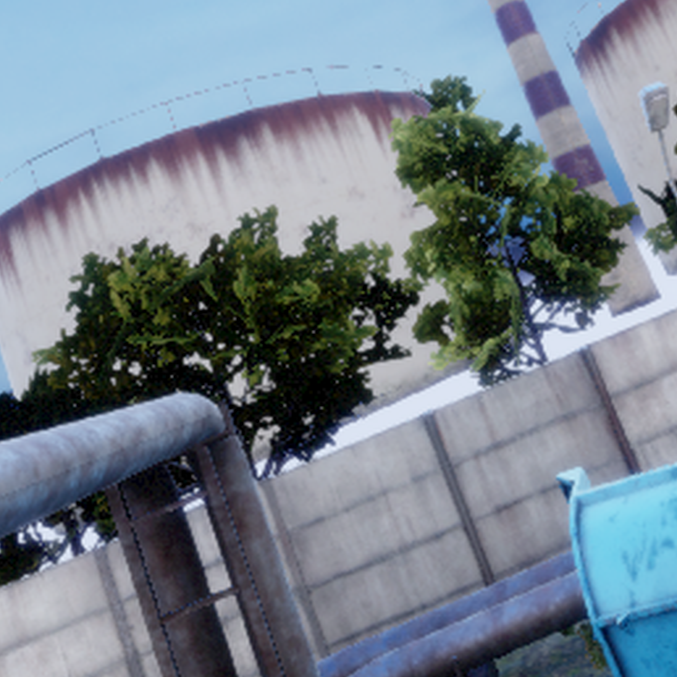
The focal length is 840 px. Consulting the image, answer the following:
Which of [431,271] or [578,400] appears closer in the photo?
[578,400]

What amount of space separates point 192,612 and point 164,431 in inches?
112

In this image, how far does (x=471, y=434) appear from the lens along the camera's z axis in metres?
14.6

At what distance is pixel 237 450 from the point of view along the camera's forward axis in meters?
10.4

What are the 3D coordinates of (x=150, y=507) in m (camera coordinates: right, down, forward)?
(-1.98, 1.75, 10.39)

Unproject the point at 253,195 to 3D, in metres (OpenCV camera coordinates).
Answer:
(-7.75, -13.78, 80.15)

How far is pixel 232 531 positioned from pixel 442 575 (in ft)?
20.0

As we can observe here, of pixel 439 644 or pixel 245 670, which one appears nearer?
pixel 439 644

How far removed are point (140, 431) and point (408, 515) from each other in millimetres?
7744

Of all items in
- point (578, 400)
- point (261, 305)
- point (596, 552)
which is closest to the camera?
point (596, 552)

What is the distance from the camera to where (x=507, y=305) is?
69.3 ft

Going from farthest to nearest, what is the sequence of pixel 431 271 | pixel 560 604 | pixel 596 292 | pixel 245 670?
1. pixel 431 271
2. pixel 596 292
3. pixel 245 670
4. pixel 560 604

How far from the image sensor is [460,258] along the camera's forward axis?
66.6 feet

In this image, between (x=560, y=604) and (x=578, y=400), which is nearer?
(x=560, y=604)

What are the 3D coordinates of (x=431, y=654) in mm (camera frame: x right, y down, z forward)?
(1314, 3962, 11899)

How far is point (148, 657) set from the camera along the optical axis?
51.3ft

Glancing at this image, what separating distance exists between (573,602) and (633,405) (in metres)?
4.00

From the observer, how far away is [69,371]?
16.9m

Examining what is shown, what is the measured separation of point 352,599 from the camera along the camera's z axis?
592 inches

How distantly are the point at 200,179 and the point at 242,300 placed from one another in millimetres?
65889

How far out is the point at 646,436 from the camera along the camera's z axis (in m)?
14.2

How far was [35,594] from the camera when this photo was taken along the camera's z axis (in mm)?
15891

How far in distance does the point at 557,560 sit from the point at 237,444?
5279mm
